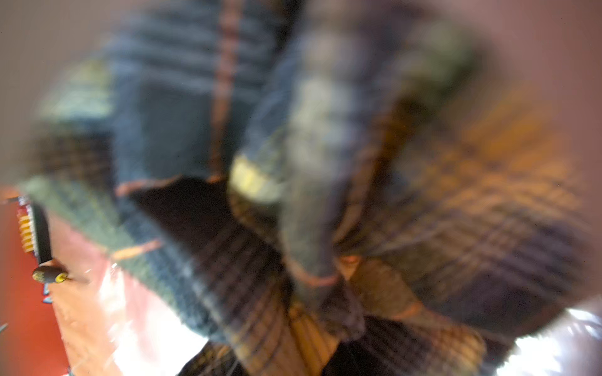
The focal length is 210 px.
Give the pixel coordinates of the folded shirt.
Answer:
[456,195]

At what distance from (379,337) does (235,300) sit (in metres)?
0.052

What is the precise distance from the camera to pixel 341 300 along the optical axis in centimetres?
7.2

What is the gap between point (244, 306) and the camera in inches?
2.59

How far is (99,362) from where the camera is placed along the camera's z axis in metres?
0.426

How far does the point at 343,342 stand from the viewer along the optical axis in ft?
0.227

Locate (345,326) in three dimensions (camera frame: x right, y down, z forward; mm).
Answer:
(17, 44, 70)

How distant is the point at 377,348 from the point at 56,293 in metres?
0.703

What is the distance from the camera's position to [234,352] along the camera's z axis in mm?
62

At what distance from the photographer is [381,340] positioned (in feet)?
0.244

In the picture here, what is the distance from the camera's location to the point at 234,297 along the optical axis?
6.6cm

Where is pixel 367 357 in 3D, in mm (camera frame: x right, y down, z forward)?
(22, 49, 64)

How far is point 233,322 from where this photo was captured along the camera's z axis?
0.063 m
